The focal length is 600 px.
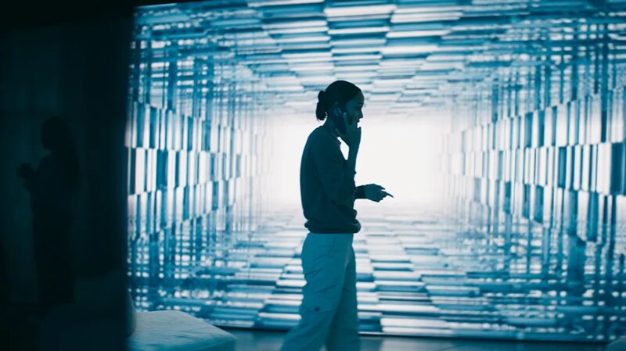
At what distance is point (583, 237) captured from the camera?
351 centimetres

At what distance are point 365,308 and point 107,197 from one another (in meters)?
1.64

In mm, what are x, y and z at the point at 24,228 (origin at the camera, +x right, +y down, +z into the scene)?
(-1683, 311, 3479)

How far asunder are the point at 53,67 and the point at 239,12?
1.16 m

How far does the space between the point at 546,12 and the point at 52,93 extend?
2867 mm

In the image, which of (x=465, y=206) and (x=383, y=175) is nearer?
(x=383, y=175)

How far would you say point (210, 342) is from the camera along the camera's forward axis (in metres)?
2.73

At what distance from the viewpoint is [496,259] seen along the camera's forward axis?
390cm

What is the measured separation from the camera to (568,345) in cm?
327

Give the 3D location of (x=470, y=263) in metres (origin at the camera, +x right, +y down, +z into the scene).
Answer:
(1.05, 0.59, 3.96)

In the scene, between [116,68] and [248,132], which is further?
[248,132]

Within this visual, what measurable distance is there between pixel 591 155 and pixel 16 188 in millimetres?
3419

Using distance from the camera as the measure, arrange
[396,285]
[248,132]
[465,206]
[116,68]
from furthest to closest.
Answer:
1. [465,206]
2. [248,132]
3. [396,285]
4. [116,68]

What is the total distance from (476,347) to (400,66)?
1.84m

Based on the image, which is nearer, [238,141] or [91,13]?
[91,13]

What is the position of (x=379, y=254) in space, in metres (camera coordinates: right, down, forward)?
(0.50, 0.60, 4.49)

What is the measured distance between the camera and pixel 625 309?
11.1 ft

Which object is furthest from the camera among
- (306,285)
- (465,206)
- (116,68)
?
(465,206)

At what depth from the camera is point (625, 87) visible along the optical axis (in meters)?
3.49

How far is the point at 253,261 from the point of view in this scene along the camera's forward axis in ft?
13.4

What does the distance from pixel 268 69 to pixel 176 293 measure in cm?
162

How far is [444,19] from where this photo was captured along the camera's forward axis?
3.62m

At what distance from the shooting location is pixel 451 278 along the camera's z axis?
3.81 meters
